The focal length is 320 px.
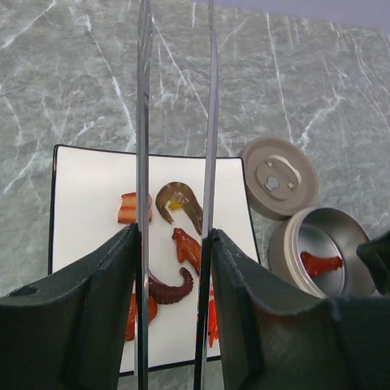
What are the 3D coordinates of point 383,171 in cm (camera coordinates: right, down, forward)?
(30.4, -3.7, 51.9)

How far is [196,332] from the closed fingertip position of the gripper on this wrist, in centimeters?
18.1

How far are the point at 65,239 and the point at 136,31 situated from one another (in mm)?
321

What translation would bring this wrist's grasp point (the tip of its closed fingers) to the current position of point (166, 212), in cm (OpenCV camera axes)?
(-2.1, 0.0, 18.6)

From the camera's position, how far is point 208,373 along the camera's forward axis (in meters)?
0.301

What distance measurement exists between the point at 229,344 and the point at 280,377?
0.119ft

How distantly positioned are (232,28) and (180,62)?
0.145 metres

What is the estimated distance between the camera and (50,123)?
348 millimetres

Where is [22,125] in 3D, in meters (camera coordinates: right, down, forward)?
(-0.186, -0.075, 0.336)

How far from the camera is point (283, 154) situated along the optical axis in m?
0.432

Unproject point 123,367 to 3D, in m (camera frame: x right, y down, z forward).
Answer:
(-0.060, 0.145, 0.263)

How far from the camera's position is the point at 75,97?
1.225 ft

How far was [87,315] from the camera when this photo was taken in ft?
0.250

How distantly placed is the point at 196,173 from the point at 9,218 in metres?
0.198

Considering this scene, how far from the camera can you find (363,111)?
1.868 feet

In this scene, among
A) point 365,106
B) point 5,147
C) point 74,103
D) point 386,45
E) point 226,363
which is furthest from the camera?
point 386,45

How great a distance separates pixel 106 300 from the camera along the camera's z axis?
0.092 m

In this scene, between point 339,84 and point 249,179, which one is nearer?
point 249,179

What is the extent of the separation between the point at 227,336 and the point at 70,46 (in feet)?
1.387

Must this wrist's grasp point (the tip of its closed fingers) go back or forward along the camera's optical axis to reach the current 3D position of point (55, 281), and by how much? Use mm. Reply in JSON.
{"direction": "back", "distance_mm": 67}

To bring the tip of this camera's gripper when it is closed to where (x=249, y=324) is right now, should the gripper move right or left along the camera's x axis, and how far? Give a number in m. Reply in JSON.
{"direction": "right", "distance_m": 0.020}

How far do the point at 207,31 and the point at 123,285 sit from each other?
49.2cm

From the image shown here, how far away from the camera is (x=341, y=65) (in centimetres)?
60.8

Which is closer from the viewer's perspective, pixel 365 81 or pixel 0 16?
pixel 0 16

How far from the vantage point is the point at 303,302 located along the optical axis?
6.6 centimetres

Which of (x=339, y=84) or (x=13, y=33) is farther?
(x=339, y=84)

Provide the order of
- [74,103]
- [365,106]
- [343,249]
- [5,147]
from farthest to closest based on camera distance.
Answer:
[365,106] → [343,249] → [74,103] → [5,147]
